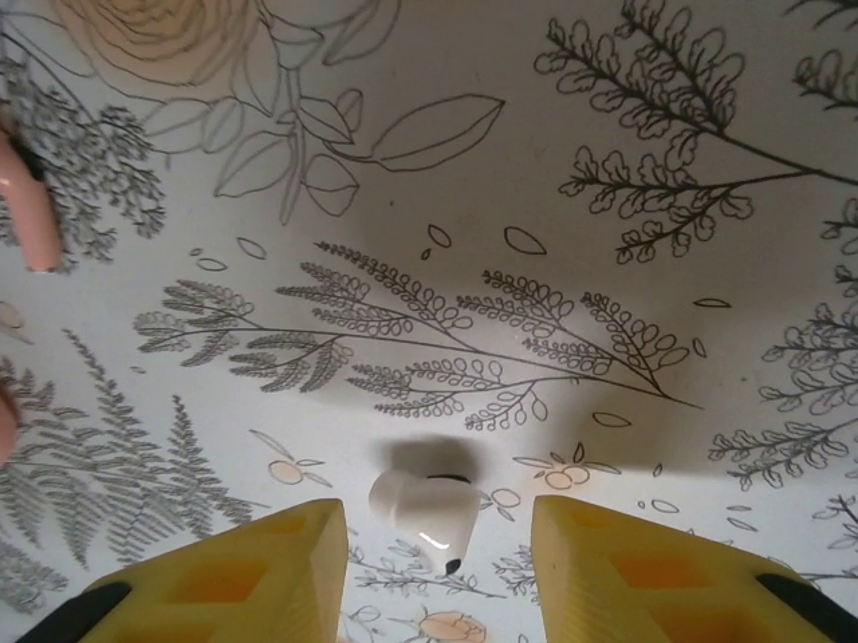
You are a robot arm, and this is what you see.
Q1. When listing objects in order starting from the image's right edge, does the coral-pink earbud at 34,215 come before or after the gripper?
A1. after

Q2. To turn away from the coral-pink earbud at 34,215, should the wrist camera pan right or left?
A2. right

